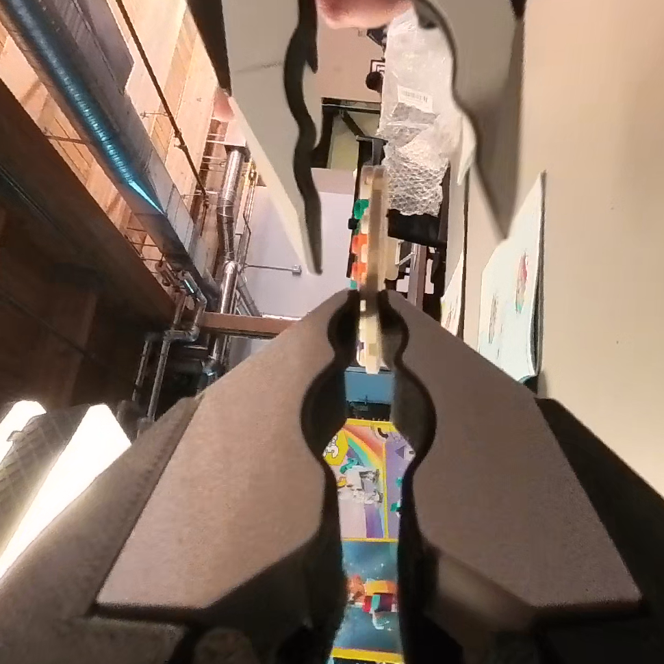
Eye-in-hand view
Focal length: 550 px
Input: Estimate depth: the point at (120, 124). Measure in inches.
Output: 147.1 inches
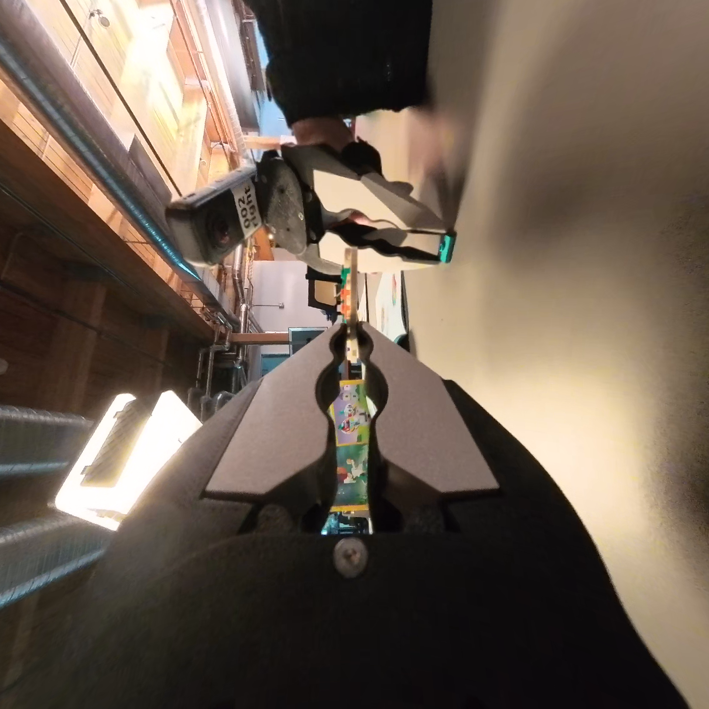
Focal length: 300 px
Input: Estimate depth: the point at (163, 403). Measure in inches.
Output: 22.0 inches
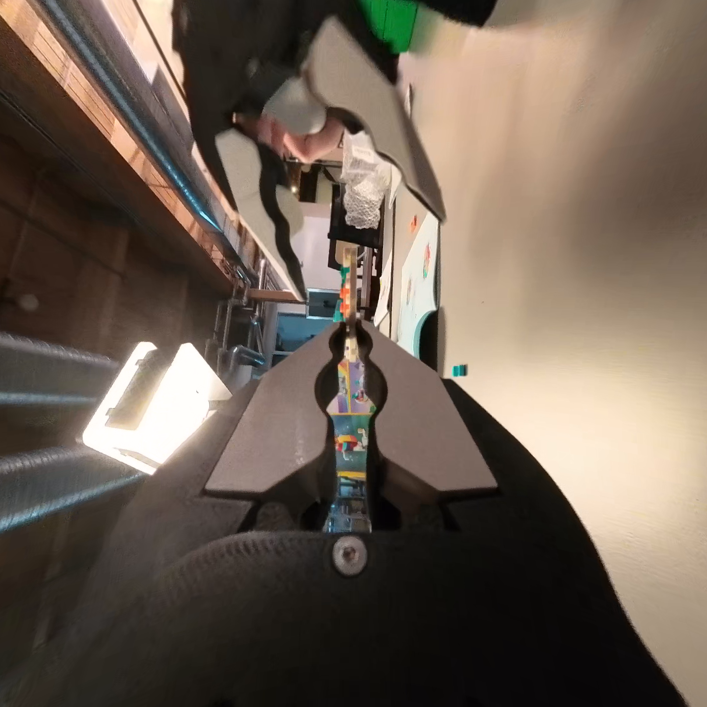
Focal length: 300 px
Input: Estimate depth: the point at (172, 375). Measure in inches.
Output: 21.5 inches
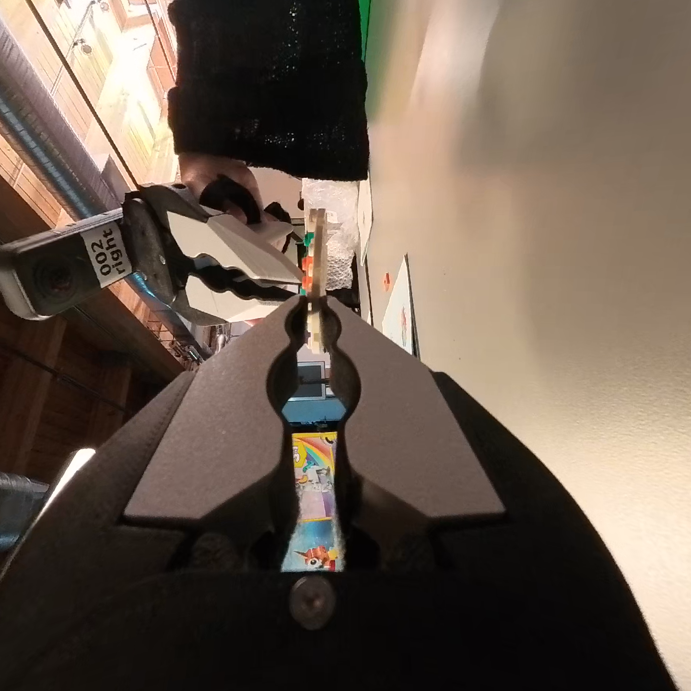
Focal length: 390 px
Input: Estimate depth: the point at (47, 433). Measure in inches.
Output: 132.9 inches
